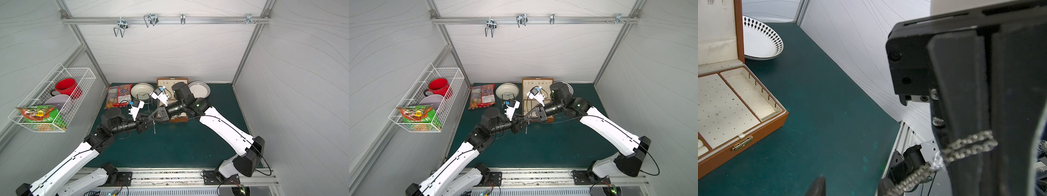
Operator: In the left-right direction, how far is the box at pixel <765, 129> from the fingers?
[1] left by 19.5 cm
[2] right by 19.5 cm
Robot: [1]
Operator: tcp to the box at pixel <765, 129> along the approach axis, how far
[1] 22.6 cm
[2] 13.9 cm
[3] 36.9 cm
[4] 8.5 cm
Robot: [1]
